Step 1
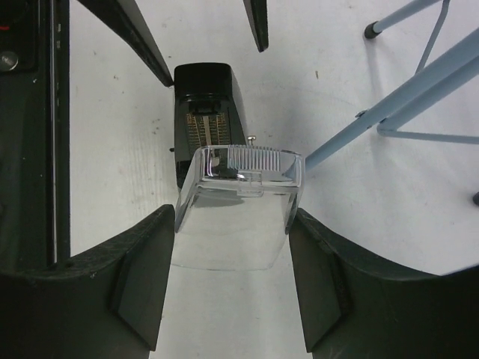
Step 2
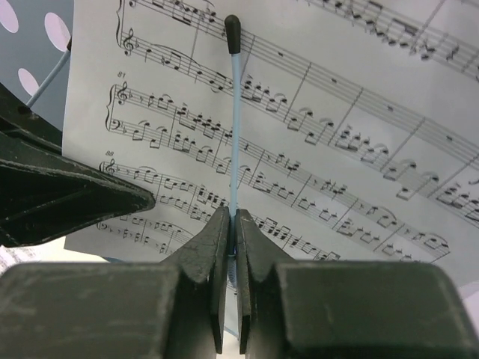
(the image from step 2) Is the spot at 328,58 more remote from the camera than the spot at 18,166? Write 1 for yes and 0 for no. 0
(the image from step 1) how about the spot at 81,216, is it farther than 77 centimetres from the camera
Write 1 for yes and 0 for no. 0
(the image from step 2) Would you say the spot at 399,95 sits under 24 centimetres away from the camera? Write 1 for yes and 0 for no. 1
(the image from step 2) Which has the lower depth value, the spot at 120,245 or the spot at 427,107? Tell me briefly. The spot at 427,107, by the look of it.
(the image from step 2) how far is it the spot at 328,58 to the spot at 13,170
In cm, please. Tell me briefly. 15.6 centimetres or so.
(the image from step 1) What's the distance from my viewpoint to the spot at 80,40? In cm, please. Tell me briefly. It's 42.2 centimetres away.
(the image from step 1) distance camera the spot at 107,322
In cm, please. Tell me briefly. I'd say 7.1 centimetres.
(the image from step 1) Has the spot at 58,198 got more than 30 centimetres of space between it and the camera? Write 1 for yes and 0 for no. 1
